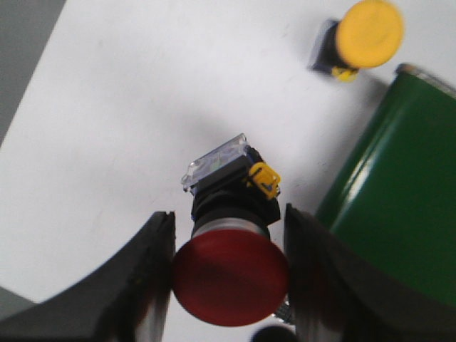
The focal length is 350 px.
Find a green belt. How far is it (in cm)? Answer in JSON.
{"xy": [399, 207], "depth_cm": 22.7}
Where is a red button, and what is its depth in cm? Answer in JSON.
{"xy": [229, 275], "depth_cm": 10.9}
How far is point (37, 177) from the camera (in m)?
0.285
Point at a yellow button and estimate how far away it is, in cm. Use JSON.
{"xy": [368, 34], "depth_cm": 20.5}
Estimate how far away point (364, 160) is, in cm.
22.4
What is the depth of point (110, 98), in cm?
27.9
